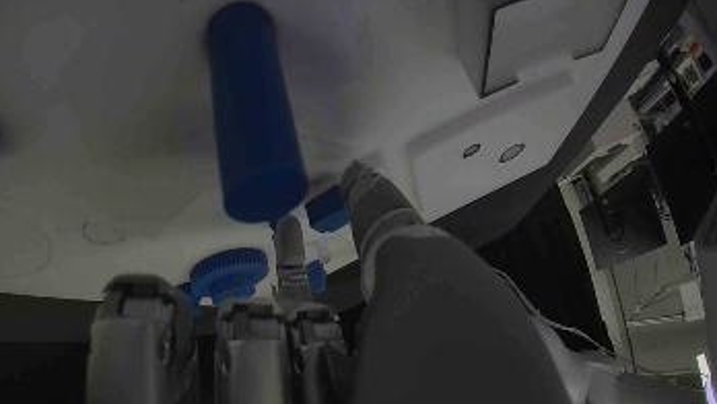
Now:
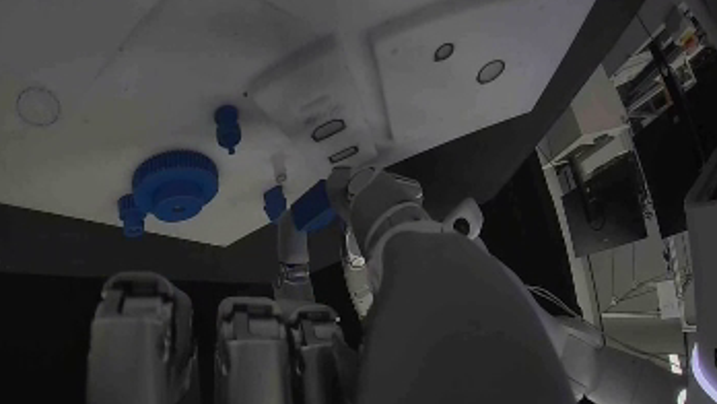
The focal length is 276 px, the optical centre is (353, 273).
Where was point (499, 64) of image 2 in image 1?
[519, 146]
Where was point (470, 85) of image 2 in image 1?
[493, 165]
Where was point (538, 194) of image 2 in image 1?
[558, 219]
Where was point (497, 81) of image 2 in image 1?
[517, 157]
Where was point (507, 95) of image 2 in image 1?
[526, 162]
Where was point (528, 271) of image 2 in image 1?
[550, 292]
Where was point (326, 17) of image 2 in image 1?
[372, 142]
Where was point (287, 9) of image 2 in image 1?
[338, 141]
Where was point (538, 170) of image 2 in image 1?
[555, 189]
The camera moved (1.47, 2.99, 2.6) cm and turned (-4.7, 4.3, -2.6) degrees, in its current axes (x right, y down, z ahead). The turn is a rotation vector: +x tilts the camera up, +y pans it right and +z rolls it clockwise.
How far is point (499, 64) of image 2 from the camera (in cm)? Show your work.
In image 1: (519, 146)
Lens distortion: too large to triangulate
Estimated depth ≈ 15.7 cm
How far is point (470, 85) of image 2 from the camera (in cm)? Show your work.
In image 1: (493, 165)
Lens distortion: too large to triangulate
Estimated depth ≈ 17.5 cm
